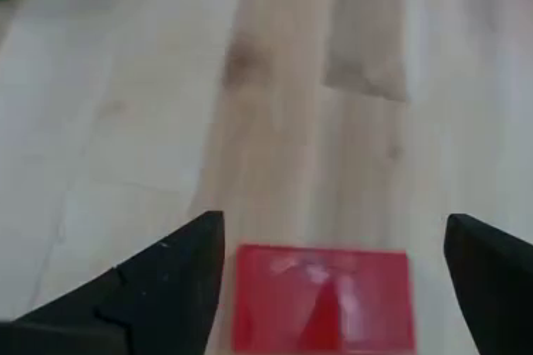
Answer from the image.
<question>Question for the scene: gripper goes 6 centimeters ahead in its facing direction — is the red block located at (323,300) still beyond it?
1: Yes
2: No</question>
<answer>2</answer>
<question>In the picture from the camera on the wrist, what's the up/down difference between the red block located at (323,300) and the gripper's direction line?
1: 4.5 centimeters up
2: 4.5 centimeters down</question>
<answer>2</answer>
